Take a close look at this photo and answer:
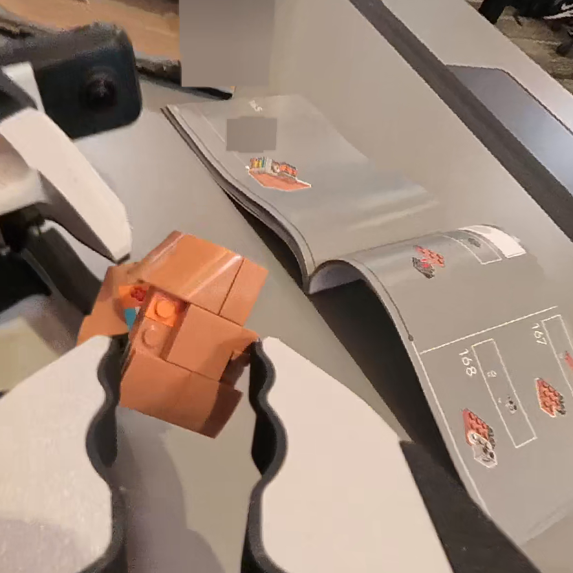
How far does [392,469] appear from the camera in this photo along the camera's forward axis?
8.9cm

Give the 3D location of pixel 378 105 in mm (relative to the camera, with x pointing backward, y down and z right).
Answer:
(-510, -146, 70)

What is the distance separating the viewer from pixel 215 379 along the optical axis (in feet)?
0.431

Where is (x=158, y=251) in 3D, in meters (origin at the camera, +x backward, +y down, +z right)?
(-0.137, -0.008, -0.035)

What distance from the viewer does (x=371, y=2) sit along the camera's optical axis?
2.234 ft

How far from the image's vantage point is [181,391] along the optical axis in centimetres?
13.0

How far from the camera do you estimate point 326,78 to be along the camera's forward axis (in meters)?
0.515

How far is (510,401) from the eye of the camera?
284 millimetres

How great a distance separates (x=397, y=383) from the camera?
289 mm

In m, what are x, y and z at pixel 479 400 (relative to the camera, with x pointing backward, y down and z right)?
(-0.273, 0.061, 0.092)

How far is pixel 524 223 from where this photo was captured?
448 mm

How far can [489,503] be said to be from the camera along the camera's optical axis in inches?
9.75
